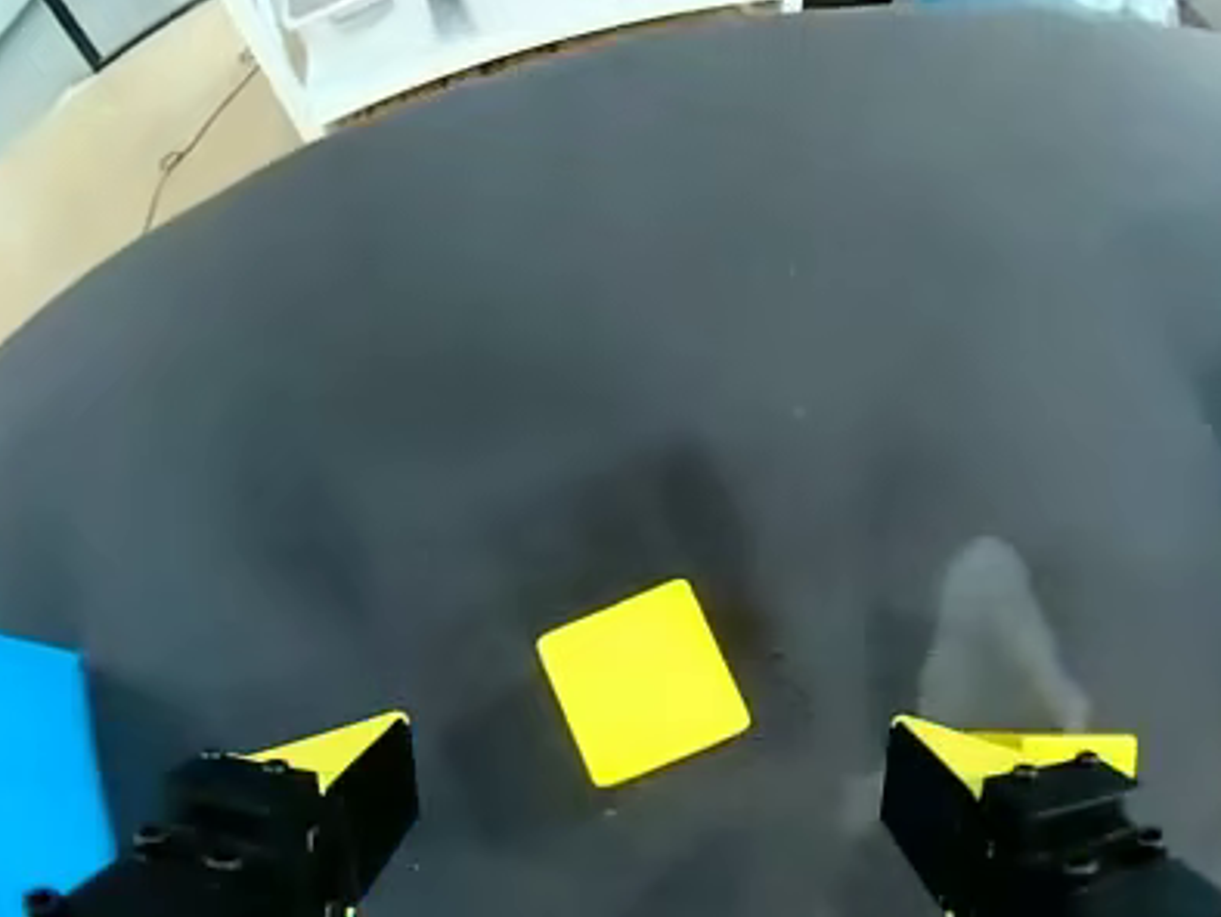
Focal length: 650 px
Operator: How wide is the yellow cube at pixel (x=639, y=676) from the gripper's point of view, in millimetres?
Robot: About 30 millimetres.
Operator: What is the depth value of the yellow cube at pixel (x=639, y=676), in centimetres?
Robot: Approximately 11.2 centimetres.
